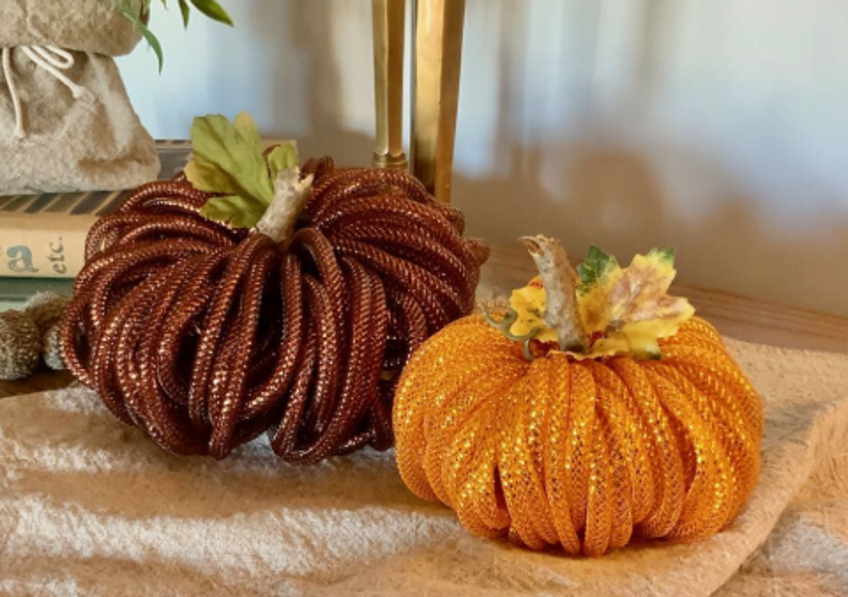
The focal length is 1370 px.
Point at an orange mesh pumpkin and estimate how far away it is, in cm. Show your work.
Pixel: (578, 438)
Edge pixels: (394, 424), (758, 449)
Apparent size = sqrt((758 - 394)**2 + (449 - 424)**2) = 365 px
True size ~ 14.8 cm
Depth = focal length * true size / apparent size = 1370 * 14.8 / 365 = 55.6 cm
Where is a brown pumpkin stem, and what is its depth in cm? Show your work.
Pixel: (559, 292)
Edge pixels: (541, 235), (578, 352)
Apparent size = sqrt((578 - 541)**2 + (352 - 235)**2) = 123 px
True size ~ 4.9 cm
Depth = focal length * true size / apparent size = 1370 * 4.9 / 123 = 54.6 cm
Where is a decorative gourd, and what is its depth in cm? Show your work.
Pixel: (264, 299)
Edge pixels: (62, 341), (486, 253)
Apparent size = sqrt((486 - 62)**2 + (341 - 253)**2) = 433 px
True size ~ 20.6 cm
Depth = focal length * true size / apparent size = 1370 * 20.6 / 433 = 65.2 cm
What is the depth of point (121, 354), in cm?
64.2
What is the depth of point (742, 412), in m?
0.57
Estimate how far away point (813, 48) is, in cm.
85.9
